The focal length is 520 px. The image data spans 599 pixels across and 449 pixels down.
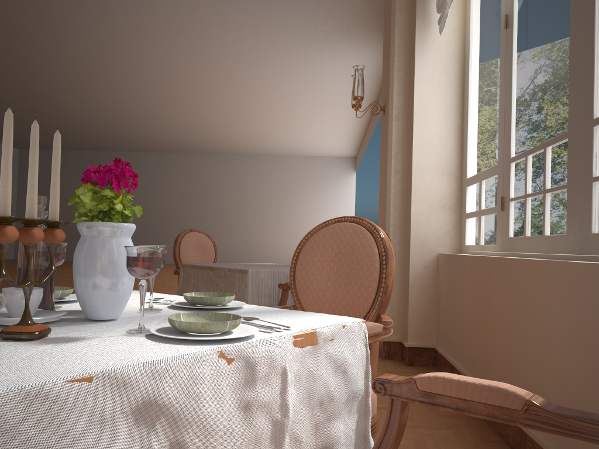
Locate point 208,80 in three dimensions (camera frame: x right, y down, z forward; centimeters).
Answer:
(-178, -295, 1017)

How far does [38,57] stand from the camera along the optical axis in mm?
9149

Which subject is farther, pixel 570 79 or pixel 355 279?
pixel 570 79

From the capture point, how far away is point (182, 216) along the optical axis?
18525 millimetres

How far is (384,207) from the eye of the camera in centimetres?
404

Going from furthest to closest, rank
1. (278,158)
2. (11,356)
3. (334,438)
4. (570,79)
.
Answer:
(278,158) → (570,79) → (334,438) → (11,356)

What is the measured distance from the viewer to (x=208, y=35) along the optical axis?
796 centimetres

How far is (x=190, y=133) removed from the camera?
1522cm

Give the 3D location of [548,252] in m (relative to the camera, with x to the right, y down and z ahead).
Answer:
(1.06, 0.09, 2.21)

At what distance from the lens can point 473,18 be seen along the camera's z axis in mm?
3523

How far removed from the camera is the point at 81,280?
91 cm

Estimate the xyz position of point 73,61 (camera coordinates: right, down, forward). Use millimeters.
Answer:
(-4067, -3044, 9332)

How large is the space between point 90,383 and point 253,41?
323 inches

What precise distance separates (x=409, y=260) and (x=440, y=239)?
26 centimetres

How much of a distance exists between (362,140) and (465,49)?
11.8m

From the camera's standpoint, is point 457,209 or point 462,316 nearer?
point 462,316

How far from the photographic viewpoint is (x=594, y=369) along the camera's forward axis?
5.03 feet

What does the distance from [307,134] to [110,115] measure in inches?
208

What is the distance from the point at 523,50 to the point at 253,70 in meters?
7.47

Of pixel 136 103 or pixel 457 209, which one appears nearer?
pixel 457 209

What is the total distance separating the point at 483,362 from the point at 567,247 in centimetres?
80

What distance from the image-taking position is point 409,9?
12.8ft

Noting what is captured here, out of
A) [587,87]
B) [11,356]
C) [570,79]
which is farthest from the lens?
[570,79]
